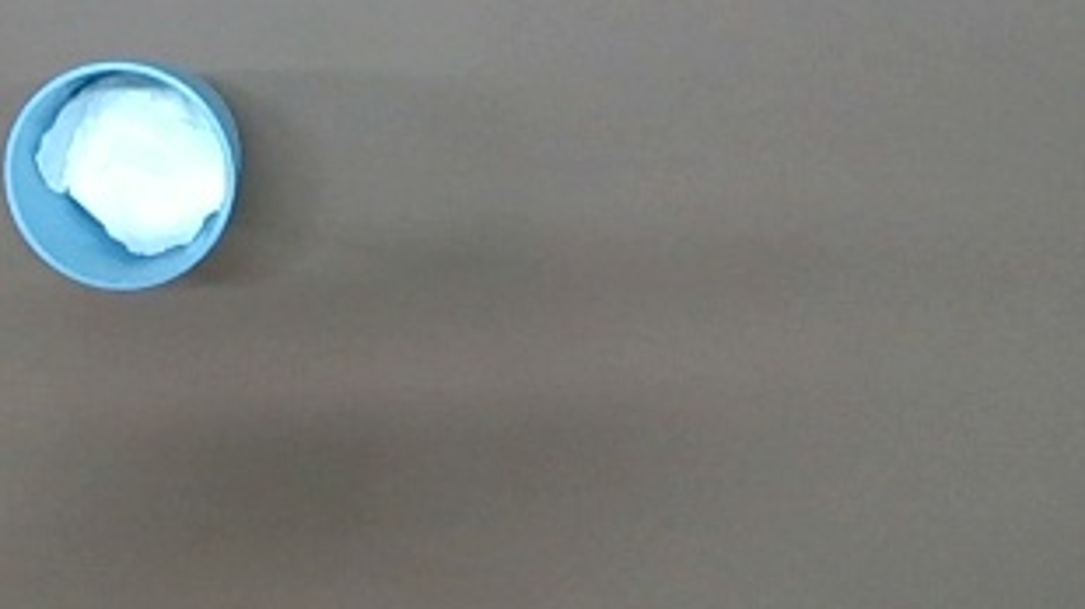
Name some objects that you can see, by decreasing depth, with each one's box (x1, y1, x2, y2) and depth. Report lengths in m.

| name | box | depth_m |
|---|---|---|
| white cream | [35, 77, 231, 256] | 0.529 |
| small blue bowl | [4, 60, 242, 290] | 0.514 |

